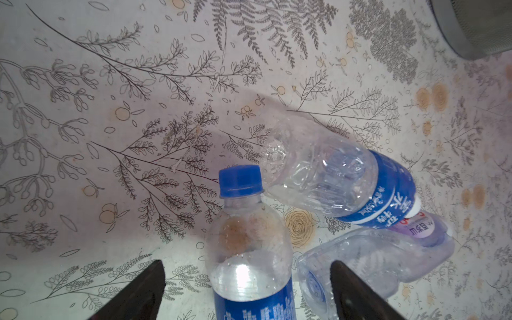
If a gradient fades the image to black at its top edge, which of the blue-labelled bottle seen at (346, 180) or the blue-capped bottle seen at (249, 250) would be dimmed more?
The blue-labelled bottle
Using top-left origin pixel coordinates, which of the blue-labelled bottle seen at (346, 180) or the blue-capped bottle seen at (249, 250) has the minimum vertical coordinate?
The blue-labelled bottle
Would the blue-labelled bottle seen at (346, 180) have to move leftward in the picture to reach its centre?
Yes
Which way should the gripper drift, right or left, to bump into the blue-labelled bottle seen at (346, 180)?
Right
